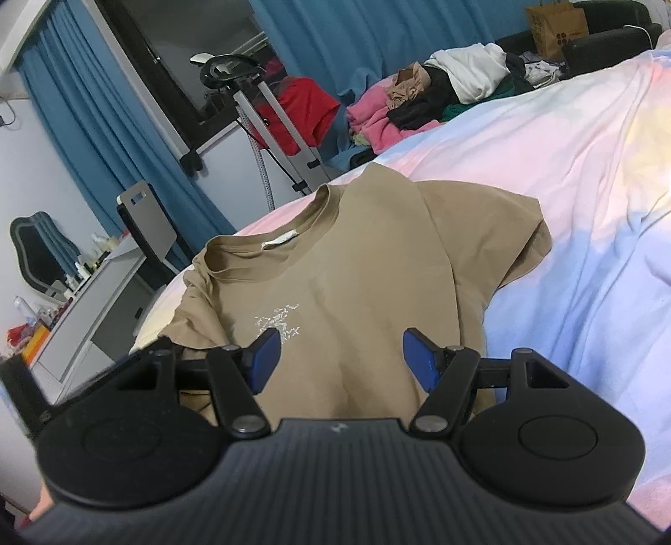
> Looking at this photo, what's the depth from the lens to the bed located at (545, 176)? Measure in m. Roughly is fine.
around 0.26 m
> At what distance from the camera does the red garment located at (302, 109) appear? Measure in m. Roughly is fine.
around 1.06 m
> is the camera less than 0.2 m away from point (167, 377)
yep
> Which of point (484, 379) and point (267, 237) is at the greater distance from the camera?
point (267, 237)
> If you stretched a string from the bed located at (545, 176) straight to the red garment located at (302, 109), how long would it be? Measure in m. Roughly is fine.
around 1.00 m
